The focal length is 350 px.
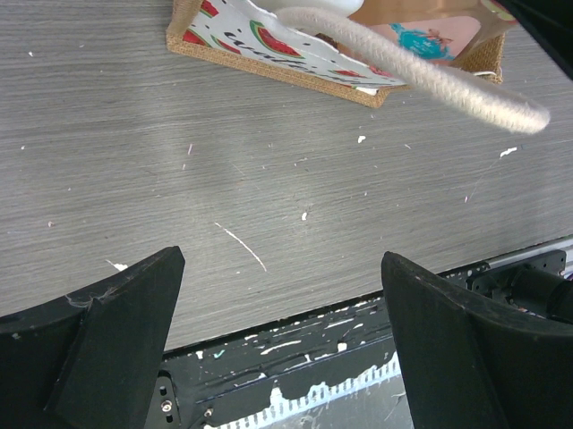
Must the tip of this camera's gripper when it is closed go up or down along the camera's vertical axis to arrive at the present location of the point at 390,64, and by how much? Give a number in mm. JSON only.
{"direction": "up", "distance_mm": 76}

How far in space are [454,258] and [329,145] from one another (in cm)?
25.2

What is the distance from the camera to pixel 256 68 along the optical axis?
329 mm

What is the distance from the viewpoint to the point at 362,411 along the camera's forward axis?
47.9 cm

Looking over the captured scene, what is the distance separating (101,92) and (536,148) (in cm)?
55.2

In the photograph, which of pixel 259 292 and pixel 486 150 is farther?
pixel 486 150

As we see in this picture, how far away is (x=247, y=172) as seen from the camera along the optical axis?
353 millimetres

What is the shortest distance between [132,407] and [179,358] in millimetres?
290

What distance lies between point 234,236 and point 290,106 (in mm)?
144

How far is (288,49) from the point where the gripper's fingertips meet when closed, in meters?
0.155

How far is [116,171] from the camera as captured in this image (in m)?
0.310

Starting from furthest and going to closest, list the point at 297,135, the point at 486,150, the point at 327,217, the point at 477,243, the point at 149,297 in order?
the point at 477,243 > the point at 486,150 > the point at 327,217 > the point at 297,135 > the point at 149,297

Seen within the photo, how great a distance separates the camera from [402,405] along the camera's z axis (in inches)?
19.85

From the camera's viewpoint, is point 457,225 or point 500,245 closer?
point 457,225

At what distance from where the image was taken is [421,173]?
0.431 meters

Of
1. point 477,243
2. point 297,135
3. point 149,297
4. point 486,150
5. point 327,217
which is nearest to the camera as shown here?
point 149,297

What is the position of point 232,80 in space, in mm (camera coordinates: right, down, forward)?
(-51, -127, 329)

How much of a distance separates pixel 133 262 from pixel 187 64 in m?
0.189

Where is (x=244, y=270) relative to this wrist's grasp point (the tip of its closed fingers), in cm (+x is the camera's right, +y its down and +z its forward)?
(-4.2, 4.1, 22.5)

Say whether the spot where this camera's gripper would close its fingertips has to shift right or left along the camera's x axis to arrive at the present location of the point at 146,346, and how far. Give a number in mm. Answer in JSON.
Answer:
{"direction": "left", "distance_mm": 43}

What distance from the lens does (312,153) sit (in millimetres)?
374

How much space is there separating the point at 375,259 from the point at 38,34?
1.300 ft

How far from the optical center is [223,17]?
0.719 feet

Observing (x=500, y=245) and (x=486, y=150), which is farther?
(x=500, y=245)

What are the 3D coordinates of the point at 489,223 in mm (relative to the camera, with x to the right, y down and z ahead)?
(287, 11, 493)

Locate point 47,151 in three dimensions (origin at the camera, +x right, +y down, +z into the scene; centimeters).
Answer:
(-19.9, -5.4, 28.8)

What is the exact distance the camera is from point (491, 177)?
0.475 metres
